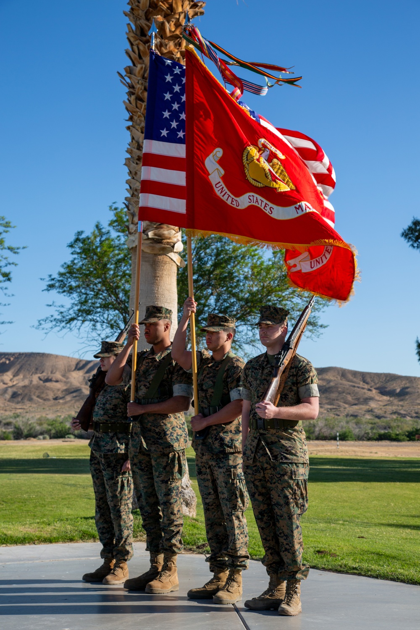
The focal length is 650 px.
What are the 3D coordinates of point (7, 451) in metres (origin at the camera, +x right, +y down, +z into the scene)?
(-8.77, 5.90, 28.23)

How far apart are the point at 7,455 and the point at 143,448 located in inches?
833

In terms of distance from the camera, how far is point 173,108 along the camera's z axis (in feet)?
23.0

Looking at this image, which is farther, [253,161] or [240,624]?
[253,161]

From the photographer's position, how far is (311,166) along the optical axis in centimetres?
767

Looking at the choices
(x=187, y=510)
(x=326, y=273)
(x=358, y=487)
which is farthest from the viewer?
(x=358, y=487)

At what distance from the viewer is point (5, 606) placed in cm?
511

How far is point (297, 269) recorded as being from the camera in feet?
23.2

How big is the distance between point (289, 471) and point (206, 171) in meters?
3.04

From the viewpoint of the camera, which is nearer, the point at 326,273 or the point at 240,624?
the point at 240,624

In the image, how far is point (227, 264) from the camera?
24641 millimetres

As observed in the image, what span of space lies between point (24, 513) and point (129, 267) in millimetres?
14294

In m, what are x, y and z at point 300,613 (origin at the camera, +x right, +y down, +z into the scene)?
(0.68, 2.24, 4.89)

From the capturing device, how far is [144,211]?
21.8ft

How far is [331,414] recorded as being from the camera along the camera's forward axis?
257 ft

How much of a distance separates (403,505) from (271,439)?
1001cm

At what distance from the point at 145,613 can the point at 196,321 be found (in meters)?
18.1

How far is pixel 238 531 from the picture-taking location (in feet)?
17.5

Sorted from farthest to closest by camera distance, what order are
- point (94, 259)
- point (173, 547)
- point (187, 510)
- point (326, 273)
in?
point (94, 259) → point (187, 510) → point (326, 273) → point (173, 547)

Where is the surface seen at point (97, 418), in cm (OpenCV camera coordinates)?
(-109, 101, 633)

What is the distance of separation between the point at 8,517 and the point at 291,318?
53.0 ft

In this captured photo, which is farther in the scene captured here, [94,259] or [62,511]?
[94,259]

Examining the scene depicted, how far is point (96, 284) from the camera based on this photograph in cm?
2458
